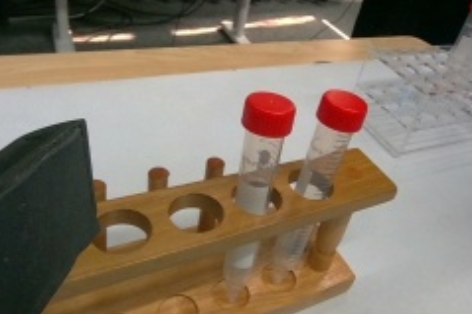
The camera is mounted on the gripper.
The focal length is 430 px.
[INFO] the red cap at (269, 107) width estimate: 2.0 cm
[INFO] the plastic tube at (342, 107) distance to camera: 18.2 cm
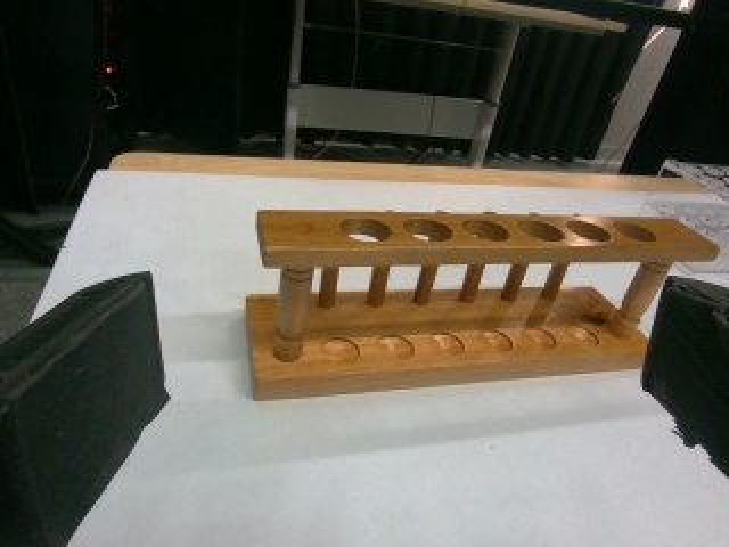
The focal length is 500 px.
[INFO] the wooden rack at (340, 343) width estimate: 8.9 cm
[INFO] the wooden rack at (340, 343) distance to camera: 26.0 cm
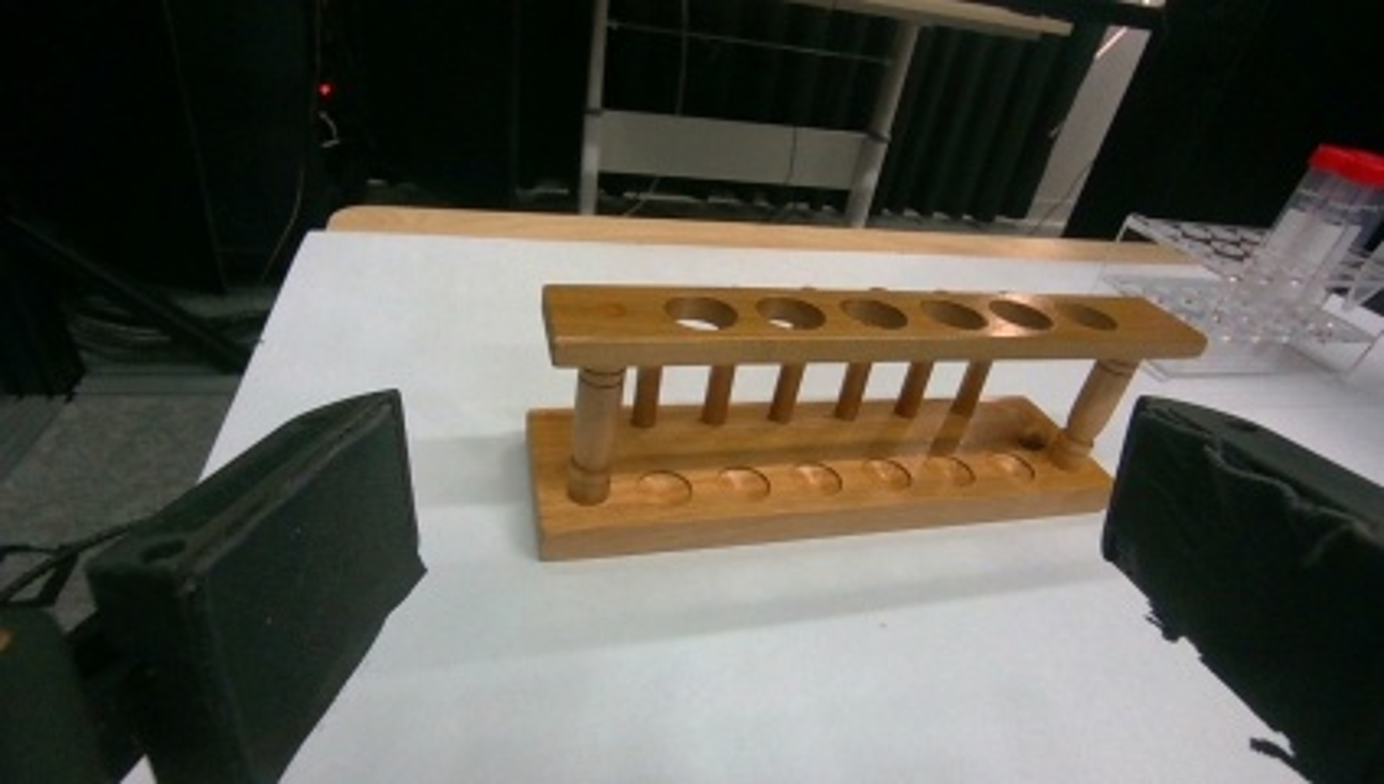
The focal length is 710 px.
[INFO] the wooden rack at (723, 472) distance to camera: 26.6 cm
